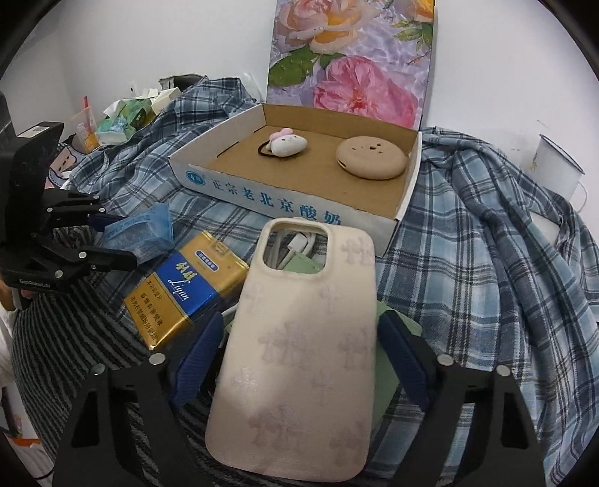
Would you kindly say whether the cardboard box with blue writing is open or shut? It is open.
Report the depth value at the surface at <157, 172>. 279 millimetres
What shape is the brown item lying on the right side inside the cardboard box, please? It is a rounded oval shape.
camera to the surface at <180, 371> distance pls 66 millimetres
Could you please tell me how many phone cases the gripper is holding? The gripper is holding one phone case.
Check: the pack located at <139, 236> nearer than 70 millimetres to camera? no
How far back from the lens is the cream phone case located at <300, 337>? 101 millimetres
